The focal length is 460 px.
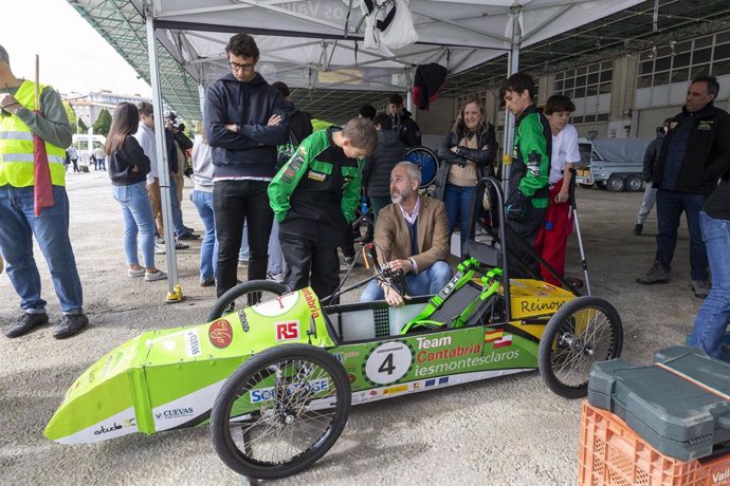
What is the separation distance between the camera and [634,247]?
6387 millimetres

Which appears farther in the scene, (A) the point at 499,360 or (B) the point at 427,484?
(A) the point at 499,360

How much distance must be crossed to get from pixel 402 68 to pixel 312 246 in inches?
239

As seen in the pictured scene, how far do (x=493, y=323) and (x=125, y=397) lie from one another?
1.76 metres

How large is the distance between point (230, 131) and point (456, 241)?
2.73 metres

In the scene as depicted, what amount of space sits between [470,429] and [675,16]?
63.7ft

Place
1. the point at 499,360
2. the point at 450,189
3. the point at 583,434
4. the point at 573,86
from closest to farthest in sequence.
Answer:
1. the point at 583,434
2. the point at 499,360
3. the point at 450,189
4. the point at 573,86

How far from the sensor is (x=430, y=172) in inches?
205

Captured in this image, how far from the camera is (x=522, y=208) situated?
137 inches

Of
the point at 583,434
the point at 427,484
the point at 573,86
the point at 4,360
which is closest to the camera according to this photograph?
the point at 583,434

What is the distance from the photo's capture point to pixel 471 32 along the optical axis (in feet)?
16.0

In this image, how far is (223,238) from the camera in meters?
3.15

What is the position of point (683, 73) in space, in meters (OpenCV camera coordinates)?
(13.32, -7.09, 19.20)

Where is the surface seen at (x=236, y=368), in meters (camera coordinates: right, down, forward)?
(-0.54, 0.52, 1.92)

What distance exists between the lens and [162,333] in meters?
2.17

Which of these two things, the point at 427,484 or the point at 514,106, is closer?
the point at 427,484

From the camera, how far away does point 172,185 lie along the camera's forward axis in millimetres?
5914

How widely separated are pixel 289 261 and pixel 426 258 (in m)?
0.86

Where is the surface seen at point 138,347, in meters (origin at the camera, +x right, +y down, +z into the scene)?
(-0.99, 0.46, 2.01)

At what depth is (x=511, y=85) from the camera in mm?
3502

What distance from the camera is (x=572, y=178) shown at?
398cm

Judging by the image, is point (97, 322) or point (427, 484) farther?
point (97, 322)

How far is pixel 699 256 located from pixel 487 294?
9.81 feet
